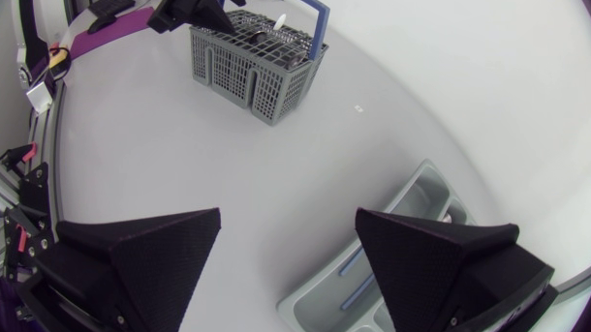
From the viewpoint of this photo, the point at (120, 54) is 38.6 centimeters away.
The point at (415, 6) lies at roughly 44.3 centimeters from the camera.
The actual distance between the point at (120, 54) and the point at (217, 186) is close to 48.1 centimeters.
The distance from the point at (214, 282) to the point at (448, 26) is 75.7 centimeters.
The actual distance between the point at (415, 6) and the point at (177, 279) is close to 74.3 centimeters.
